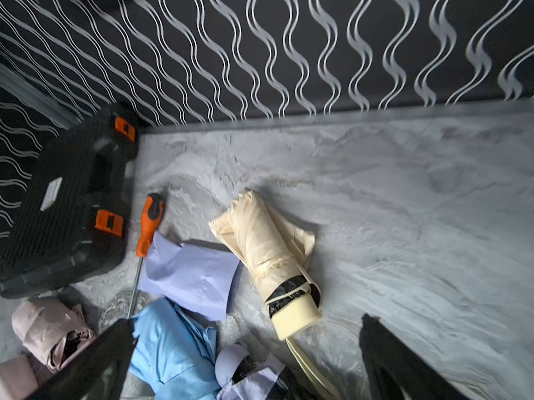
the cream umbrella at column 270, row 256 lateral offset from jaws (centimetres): right by 2.4
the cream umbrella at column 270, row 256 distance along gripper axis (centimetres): 14.8
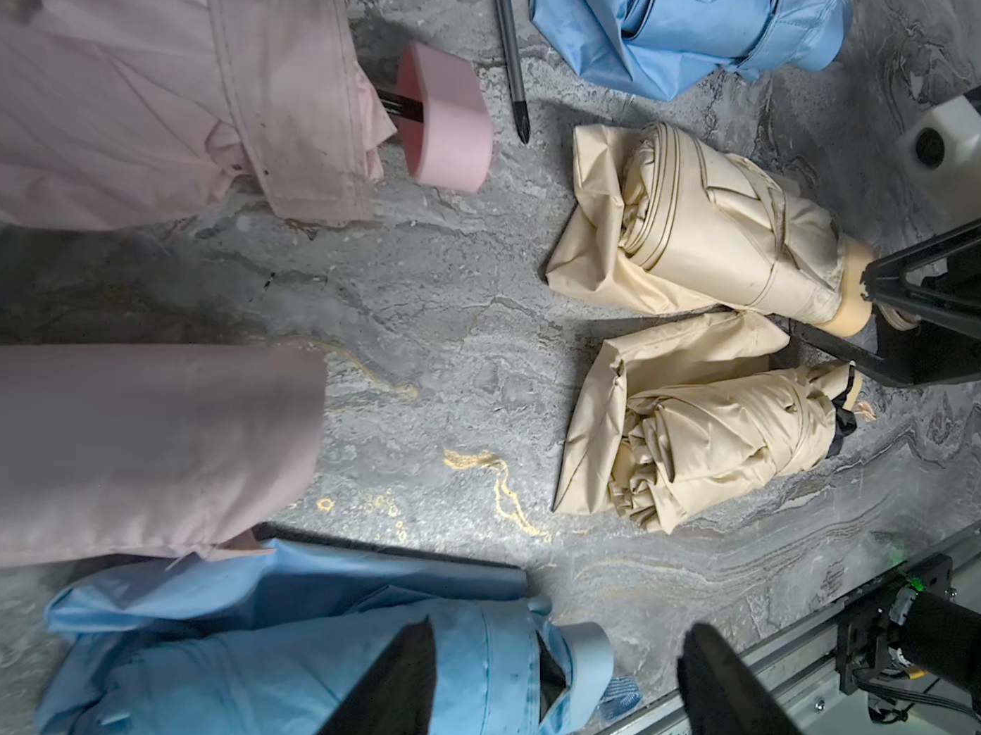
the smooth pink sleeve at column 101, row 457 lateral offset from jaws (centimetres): left by 11.2
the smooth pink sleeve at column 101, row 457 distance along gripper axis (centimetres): 3.3
